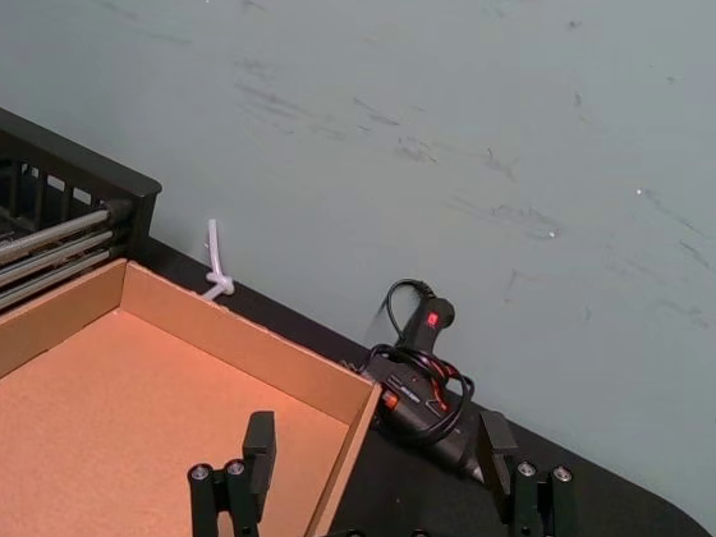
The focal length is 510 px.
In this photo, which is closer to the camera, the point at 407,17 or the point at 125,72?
the point at 407,17

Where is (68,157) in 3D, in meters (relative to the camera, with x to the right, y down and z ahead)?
(-0.196, -0.075, 0.340)

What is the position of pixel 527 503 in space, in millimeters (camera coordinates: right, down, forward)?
(49, 68, 144)

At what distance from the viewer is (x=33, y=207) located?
382 millimetres

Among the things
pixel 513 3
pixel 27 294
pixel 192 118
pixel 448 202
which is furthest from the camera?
pixel 192 118

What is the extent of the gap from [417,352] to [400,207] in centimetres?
11.2

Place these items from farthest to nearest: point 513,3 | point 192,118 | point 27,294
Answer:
1. point 192,118
2. point 513,3
3. point 27,294

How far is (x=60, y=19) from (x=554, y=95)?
0.400 meters

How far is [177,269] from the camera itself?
0.437 m

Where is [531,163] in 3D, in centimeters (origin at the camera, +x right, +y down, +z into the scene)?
(12.2, -7.4, 35.3)

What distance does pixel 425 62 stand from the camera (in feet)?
1.153

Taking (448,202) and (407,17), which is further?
(448,202)

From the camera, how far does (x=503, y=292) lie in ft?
1.281

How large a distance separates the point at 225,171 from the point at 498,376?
11.20 inches

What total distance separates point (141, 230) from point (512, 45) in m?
0.280

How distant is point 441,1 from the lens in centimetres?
33.7

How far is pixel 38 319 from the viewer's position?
0.290 metres

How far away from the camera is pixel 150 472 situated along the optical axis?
26.3 cm

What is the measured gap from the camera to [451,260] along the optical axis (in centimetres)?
39.4

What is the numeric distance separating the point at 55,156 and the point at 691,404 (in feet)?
1.621

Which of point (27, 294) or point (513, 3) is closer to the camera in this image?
point (27, 294)

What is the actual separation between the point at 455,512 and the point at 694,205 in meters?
0.256

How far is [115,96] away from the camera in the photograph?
0.430 metres
